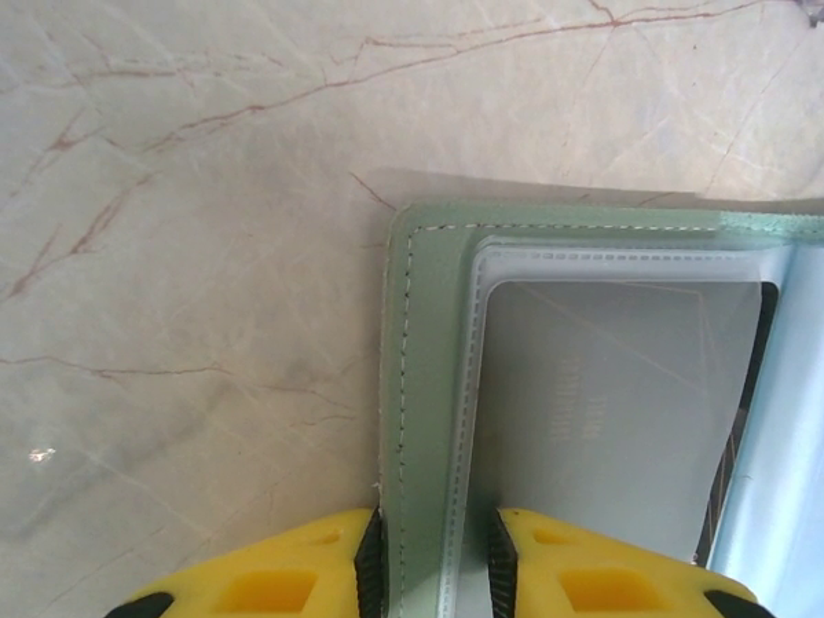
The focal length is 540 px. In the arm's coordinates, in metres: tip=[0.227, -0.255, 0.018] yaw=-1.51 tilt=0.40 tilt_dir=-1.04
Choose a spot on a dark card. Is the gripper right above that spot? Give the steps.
Dark card: pixel (619, 399)
Going straight down, the gripper lands at: (437, 536)
Offset right in the picture: about 0.034 m
Offset up in the picture: about 0.022 m
Picture right, in the arm's axes = (cos(yaw), sin(yaw)) = (cos(-1.51), sin(-1.51)) = (0.061, -0.998)
Picture up, in the arm's axes = (-sin(yaw), cos(yaw)) = (0.998, 0.061)
Move = offset right * picture right + offset up * picture up = 0.034 * (0.061, -0.998) + 0.022 * (0.998, 0.061) = (0.024, -0.033) m
Target = tip + move = (0.227, -0.255) + (0.024, -0.033) = (0.251, -0.288) m
Length of the move = sqrt(0.024^2 + (-0.033)^2) = 0.041 m
Lined up (within 0.02 m)? 0.041 >= 0.02, so no
